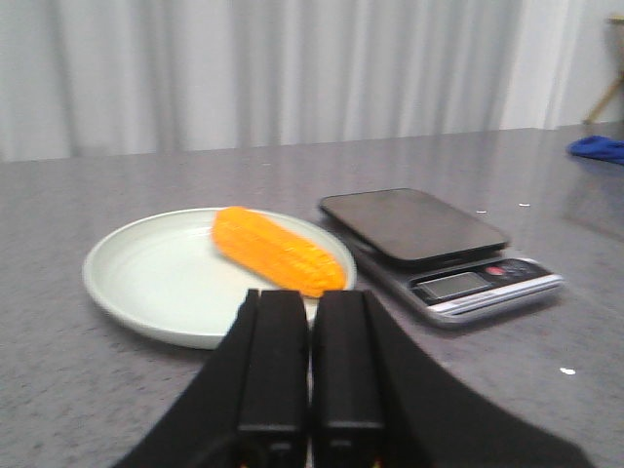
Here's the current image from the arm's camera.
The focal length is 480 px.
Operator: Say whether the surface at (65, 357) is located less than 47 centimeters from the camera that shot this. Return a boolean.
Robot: True
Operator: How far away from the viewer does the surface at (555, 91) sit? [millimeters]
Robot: 1077 millimeters, roughly.
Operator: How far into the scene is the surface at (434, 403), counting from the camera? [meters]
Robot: About 0.071 meters.
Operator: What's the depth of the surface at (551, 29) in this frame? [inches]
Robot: About 40.1 inches from the camera.
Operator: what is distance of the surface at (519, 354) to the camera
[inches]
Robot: Estimated at 12.8 inches.
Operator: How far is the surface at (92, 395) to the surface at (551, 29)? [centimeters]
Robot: Roughly 109.3 centimeters in a straight line.
